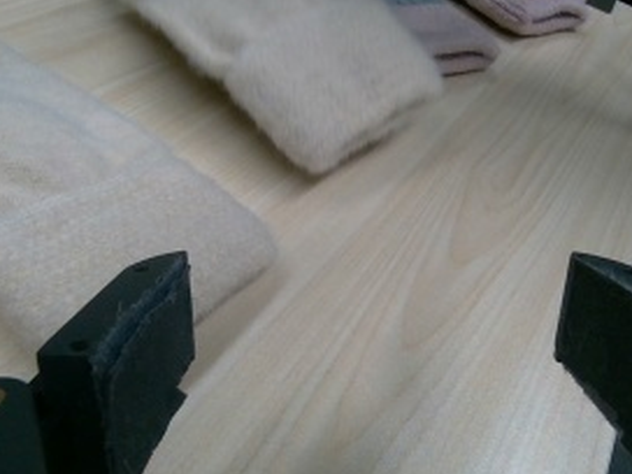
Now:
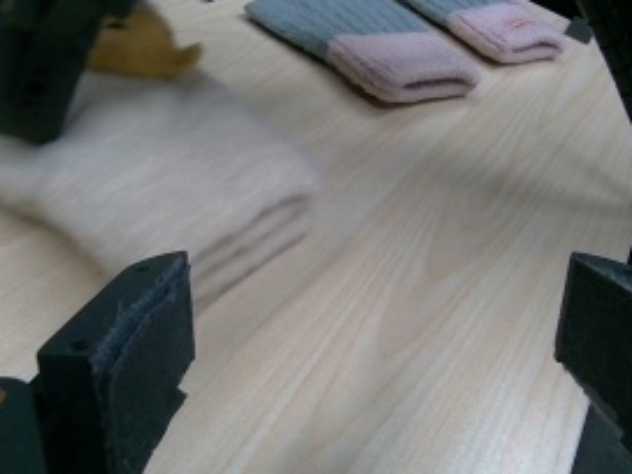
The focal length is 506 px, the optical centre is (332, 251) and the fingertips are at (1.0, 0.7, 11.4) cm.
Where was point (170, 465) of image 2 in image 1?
[188, 467]
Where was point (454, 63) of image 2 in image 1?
[472, 36]
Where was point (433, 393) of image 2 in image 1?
[461, 386]
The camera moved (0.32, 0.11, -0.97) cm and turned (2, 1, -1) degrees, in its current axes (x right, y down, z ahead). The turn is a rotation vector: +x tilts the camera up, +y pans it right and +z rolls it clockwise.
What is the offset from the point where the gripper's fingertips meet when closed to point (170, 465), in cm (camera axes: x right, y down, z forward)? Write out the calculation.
Same point in image 1: (188, 467)
Lens distortion: small
Without the rotation = (188, 467) rotated by (-2, -1, 1) degrees = (172, 487)
Shift in y = 487 − 465 = 22 px
Pixels from centre = 487 − 251 = 236 px
Depth = (focal length × move down − pixels from centre × move ahead) / shift = (506 × 0.11 − 236 × (-0.97)) / 22 = (55.66 − (-228.92)) / 22 = 284.58 / 22 = 12.9 cm
Right of the camera = (x − centre x) × depth / focal length = (170 − 332) × 12.9 / 506 = -4.1 cm
Down from the camera = (y − centre y) × depth / focal length = (465 − 251) × 12.9 / 506 = 5.5 cm
From the fingertips = (right, down, depth) − fingertips = (-4.1, 5.5, 12.9) − (1.0, 0.7, 11.4) = (-5.1, 4.8, 1.5) cm
Between the fingers? no
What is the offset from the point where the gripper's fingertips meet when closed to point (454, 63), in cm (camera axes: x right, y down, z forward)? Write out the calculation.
Same point in image 1: (472, 36)
Lens distortion: small
Without the rotation = (472, 36) rotated by (-2, -1, 1) degrees = (464, 60)
Shift in x = 464 − 454 = 10 px
Pixels from centre = 464 − 332 = 132 px
Depth = (focal length × move right − pixels from centre × move ahead) / shift = (506 × 0.32 − 132 × (-0.97)) / 10 = (161.92 − (-128.04)) / 10 = 289.96 / 10 = 29.0 cm
Right of the camera = (x − centre x) × depth / focal length = (454 − 332) × 29.0 / 506 = 7.0 cm
Down from the camera = (y − centre y) × depth / focal length = (63 − 251) × 29.0 / 506 = -10.8 cm
From the fingertips = (right, down, depth) − fingertips = (7.0, -10.8, 29.0) − (1.0, 0.7, 11.4) = (6.0, -11.5, 17.6) cm
Between the fingers? no
